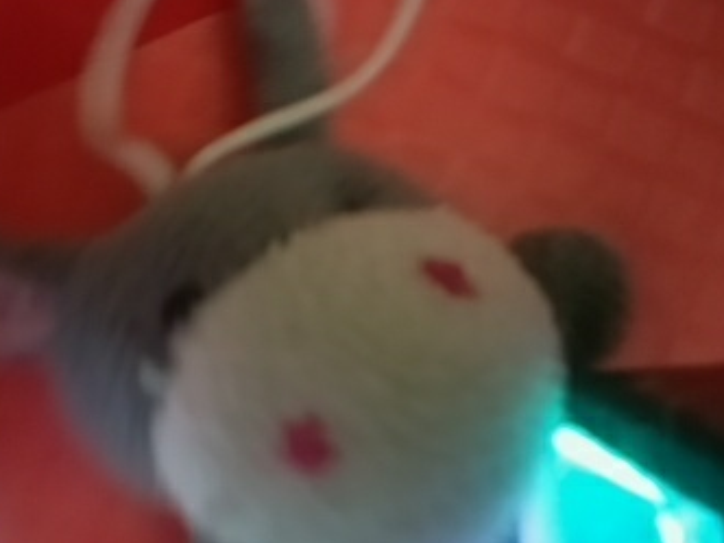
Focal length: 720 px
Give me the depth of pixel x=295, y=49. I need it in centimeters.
It's about 8.4 cm away.

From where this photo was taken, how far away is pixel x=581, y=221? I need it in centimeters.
I'd estimate 9.3 cm.

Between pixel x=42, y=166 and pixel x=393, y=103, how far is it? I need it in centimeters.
Best guess: 4.3 cm.

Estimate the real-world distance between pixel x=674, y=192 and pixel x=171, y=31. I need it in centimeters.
About 6.6 cm.

